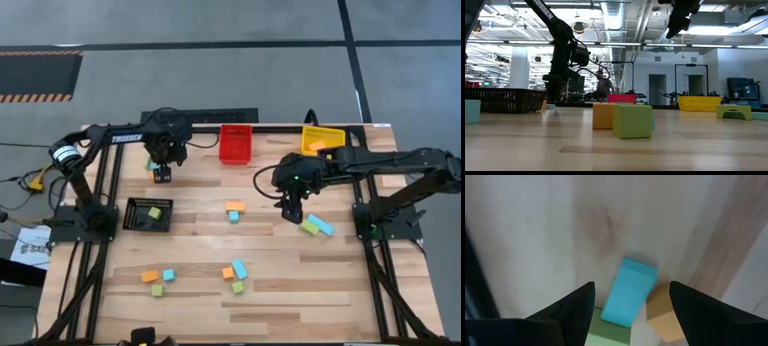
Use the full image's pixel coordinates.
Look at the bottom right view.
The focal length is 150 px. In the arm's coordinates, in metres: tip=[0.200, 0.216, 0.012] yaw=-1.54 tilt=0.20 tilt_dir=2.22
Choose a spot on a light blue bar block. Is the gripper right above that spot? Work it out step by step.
Light blue bar block: pixel (628, 291)
Where the gripper would land: (633, 282)
Error right in the picture ≈ -0.003 m
Error up in the picture ≈ -0.009 m
Picture right, in the arm's axes = (cos(yaw), sin(yaw)) = (cos(-1.54), sin(-1.54)) = (0.031, -1.000)
Picture up, in the arm's axes = (-sin(yaw), cos(yaw)) = (1.000, 0.031)
Move = error right * picture right + error up * picture up = -0.003 * (0.031, -1.000) + (-0.009) * (1.000, 0.031) = (-0.009, 0.003) m
Target = tip + move = (0.200, 0.216) + (-0.009, 0.003) = (0.191, 0.219) m
Distance to move = sqrt((-0.009)^2 + 0.003^2) = 0.009 m
Lined up (within 0.02 m)? 0.009 < 0.02, so yes
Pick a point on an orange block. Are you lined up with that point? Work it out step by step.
Orange block: pixel (661, 318)
Where the gripper would land: (633, 282)
Error right in the picture ≈ 0.022 m
Error up in the picture ≈ -0.020 m
Picture right, in the arm's axes = (cos(yaw), sin(yaw)) = (cos(-1.54), sin(-1.54)) = (0.031, -1.000)
Picture up, in the arm's axes = (-sin(yaw), cos(yaw)) = (1.000, 0.031)
Move = error right * picture right + error up * picture up = 0.022 * (0.031, -1.000) + (-0.020) * (1.000, 0.031) = (-0.019, -0.023) m
Target = tip + move = (0.200, 0.216) + (-0.019, -0.023) = (0.181, 0.193) m
Distance to move = sqrt((-0.019)^2 + (-0.023)^2) = 0.030 m
Lined up (within 0.02 m)? 0.030 >= 0.02, so no
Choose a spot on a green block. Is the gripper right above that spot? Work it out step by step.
Green block: pixel (607, 334)
Where the gripper would land: (633, 282)
Error right in the picture ≈ -0.020 m
Error up in the picture ≈ -0.050 m
Picture right, in the arm's axes = (cos(yaw), sin(yaw)) = (cos(-1.54), sin(-1.54)) = (0.031, -1.000)
Picture up, in the arm's axes = (-sin(yaw), cos(yaw)) = (1.000, 0.031)
Move = error right * picture right + error up * picture up = -0.020 * (0.031, -1.000) + (-0.050) * (1.000, 0.031) = (-0.051, 0.018) m
Target = tip + move = (0.200, 0.216) + (-0.051, 0.018) = (0.149, 0.234) m
Distance to move = sqrt((-0.051)^2 + 0.018^2) = 0.054 m
Lined up (within 0.02 m)? 0.054 >= 0.02, so no
